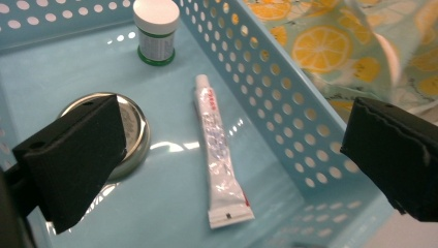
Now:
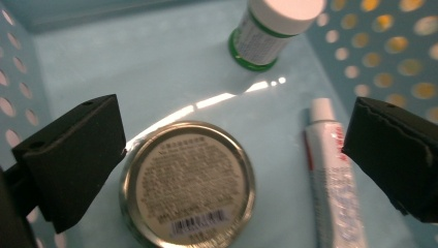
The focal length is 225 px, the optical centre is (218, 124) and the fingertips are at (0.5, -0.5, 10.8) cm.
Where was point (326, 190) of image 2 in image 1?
[203, 129]
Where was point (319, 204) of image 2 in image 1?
[202, 141]
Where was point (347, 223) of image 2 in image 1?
[218, 147]
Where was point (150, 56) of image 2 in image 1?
[82, 64]
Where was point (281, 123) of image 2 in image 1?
[177, 96]
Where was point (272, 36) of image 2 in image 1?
[153, 37]
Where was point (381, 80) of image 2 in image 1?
[237, 44]
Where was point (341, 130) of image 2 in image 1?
[212, 91]
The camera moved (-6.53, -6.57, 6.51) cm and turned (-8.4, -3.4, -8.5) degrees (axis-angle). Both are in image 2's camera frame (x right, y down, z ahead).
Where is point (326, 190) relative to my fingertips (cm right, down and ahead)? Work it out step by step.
Same point in image 1: (203, 129)
Lens distortion: small
With the camera's turn undone = (203, 129) rotated by (8.4, 3.4, 8.5) degrees = (218, 95)
Parallax in x = 218 − 326 = -108 px
Pixels from centre = 218 − 218 = 0 px
Depth = (focal length × move right − pixels from centre × move ahead) ÷ parallax = (225 × (-6.53) − 0 × 6.51) ÷ (-108) = (-1469.25 − 0) ÷ (-108) = -1469.25 ÷ (-108) = 13.6 cm
Right of the camera = (x − centre x) × depth ÷ focal length = (326 − 218) × 13.6 ÷ 225 = 6.5 cm
Down from the camera = (y − centre y) × depth ÷ focal length = (190 − 124) × 13.6 ÷ 225 = 4.0 cm
Offset = (right, down, depth) − fingertips = (6.5, 4.0, 13.6) − (0.5, -0.5, 10.8) = (6.0, 4.5, 2.8) cm
Is that point where the fingertips would close? no
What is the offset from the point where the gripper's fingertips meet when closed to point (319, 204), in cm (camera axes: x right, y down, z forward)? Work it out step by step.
Same point in image 1: (202, 141)
Lens distortion: small
With the camera's turn undone = (202, 141) rotated by (8.4, 3.4, 8.5) degrees = (215, 107)
Parallax in x = 215 − 319 = -104 px
Pixels from centre = 215 − 218 = -3 px
Depth = (focal length × move right − pixels from centre × move ahead) ÷ parallax = (225 × (-6.53) − (-3) × 6.51) ÷ (-104) = (-1469.25 − (-19.53)) ÷ (-104) = -1449.72 ÷ (-104) = 13.9 cm
Right of the camera = (x − centre x) × depth ÷ focal length = (319 − 218) × 13.9 ÷ 225 = 6.2 cm
Down from the camera = (y − centre y) × depth ÷ focal length = (204 − 124) × 13.9 ÷ 225 = 4.9 cm
Offset = (right, down, depth) − fingertips = (6.2, 4.9, 13.9) − (0.5, -0.5, 10.8) = (5.7, 5.4, 3.1) cm
Is that point where the fingertips would close? no
